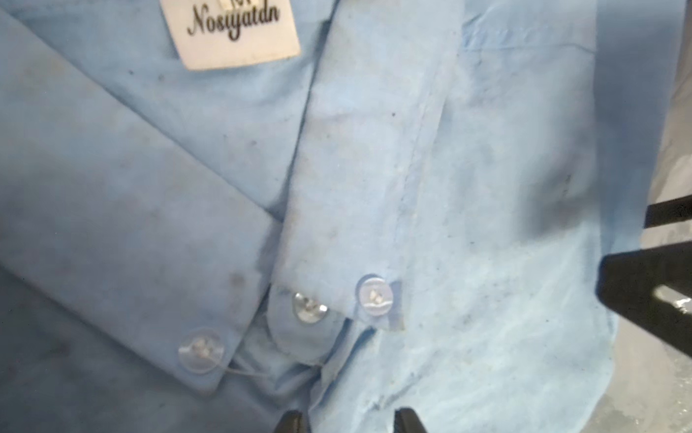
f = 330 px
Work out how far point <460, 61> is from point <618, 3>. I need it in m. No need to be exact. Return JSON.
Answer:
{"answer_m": 0.07}
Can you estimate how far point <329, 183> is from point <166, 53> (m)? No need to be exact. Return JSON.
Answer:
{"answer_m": 0.05}
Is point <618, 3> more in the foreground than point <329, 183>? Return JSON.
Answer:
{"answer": false}
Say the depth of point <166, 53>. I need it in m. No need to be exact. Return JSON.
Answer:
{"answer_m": 0.09}
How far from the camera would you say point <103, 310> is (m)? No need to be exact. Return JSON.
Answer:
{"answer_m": 0.09}
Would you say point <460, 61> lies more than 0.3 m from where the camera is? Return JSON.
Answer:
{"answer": false}
